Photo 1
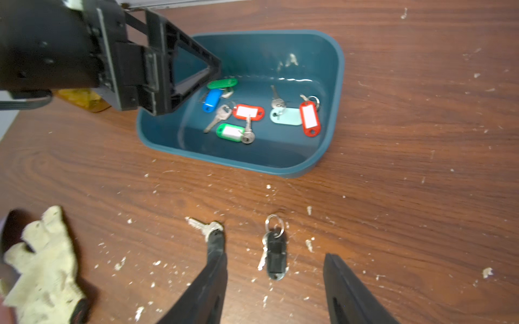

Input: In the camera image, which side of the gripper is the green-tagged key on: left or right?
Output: Left.
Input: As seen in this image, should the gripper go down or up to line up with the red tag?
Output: Up.
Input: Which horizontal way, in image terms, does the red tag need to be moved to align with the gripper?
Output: Left.
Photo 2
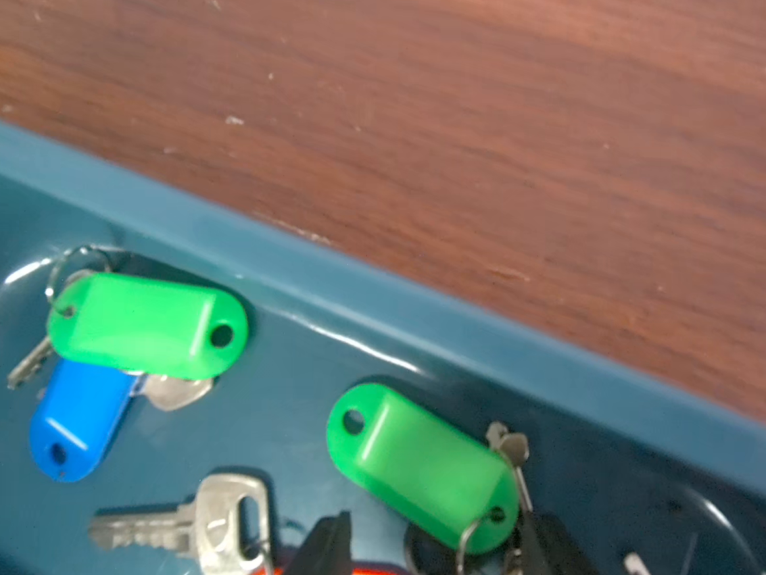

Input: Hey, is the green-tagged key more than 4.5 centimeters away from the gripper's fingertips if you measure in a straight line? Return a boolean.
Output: False
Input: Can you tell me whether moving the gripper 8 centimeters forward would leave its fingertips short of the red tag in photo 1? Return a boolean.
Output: True
